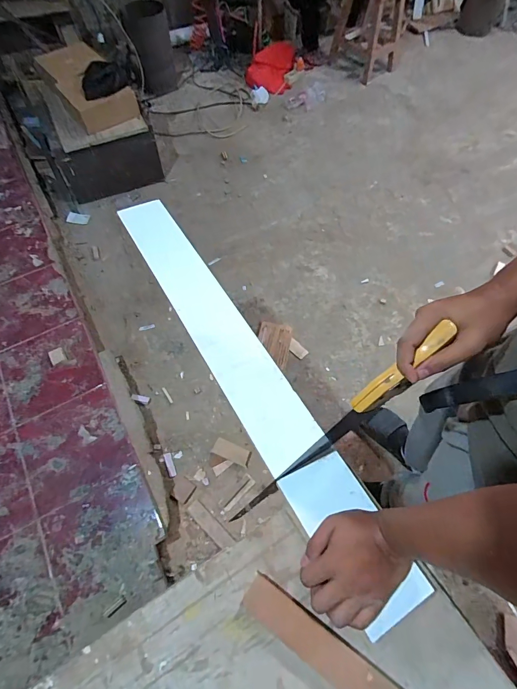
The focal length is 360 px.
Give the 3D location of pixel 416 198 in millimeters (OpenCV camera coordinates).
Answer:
(805, -743, 1806)

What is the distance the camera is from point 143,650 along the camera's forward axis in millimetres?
415

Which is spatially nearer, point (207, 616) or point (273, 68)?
point (207, 616)

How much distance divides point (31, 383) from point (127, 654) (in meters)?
1.04

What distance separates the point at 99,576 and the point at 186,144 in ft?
6.66

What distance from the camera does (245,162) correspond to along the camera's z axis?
75.60 inches

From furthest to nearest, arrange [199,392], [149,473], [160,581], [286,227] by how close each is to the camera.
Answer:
1. [286,227]
2. [199,392]
3. [149,473]
4. [160,581]

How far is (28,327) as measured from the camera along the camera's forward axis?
1.33 meters

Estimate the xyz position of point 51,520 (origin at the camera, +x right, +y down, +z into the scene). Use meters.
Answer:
(-0.592, 0.502, 1.015)

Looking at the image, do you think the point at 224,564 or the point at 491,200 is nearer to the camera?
the point at 224,564

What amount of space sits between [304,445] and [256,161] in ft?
5.91

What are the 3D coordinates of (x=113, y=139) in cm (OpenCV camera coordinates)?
(-66.0, -92.9, 161.3)

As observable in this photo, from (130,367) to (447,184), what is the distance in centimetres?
180.4

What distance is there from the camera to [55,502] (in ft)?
3.41

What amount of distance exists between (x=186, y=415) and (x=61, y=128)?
4.505ft

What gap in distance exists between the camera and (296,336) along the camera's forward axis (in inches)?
55.21

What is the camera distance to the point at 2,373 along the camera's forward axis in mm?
1249

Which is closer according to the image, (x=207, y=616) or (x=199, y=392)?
(x=207, y=616)

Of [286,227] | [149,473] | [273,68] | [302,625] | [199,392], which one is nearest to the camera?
[302,625]

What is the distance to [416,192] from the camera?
182.5cm

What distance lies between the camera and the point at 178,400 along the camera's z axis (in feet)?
4.25

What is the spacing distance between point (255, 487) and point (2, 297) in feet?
3.97

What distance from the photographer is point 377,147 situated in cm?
200.0
